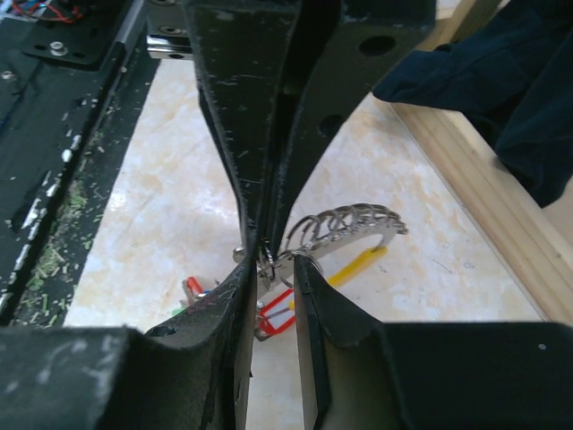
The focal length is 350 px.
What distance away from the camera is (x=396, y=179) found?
335 millimetres

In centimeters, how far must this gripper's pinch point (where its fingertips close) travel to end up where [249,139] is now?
6.3

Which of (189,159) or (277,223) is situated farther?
(189,159)

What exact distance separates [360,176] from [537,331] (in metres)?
0.302

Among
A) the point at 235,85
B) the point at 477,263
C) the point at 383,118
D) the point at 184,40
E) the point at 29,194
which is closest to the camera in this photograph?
the point at 235,85

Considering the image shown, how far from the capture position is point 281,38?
0.230 ft

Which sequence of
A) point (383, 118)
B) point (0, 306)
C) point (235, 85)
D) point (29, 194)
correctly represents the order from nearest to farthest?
1. point (235, 85)
2. point (0, 306)
3. point (29, 194)
4. point (383, 118)

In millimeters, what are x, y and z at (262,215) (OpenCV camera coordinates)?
(-9, -1, 135)

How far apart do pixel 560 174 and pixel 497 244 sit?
0.076 meters

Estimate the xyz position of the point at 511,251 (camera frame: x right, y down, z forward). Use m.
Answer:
(0.193, 0.029, 0.298)

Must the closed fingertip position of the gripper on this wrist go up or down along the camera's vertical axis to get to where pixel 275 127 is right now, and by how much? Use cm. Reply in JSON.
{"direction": "up", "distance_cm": 4.8}

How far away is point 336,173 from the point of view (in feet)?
1.073

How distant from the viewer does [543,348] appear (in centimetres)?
3.4

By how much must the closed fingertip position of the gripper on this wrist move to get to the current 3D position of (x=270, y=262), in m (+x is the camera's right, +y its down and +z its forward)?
(-0.003, -0.001, 0.005)

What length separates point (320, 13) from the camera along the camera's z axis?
0.073 meters

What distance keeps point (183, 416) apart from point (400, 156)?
0.339 m

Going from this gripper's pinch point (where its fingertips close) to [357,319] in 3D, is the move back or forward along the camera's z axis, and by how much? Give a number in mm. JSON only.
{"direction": "back", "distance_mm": 66}

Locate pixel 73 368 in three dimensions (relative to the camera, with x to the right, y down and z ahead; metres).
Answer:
(-0.019, 0.014, 0.031)

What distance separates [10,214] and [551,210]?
477mm

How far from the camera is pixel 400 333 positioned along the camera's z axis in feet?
0.122

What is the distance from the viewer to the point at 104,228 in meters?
0.271

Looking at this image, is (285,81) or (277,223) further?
(277,223)

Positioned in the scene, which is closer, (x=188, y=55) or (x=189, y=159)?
(x=188, y=55)

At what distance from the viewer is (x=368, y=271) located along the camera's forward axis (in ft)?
0.944

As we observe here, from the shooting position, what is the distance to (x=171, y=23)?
0.311 feet

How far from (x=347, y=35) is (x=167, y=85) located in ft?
1.047
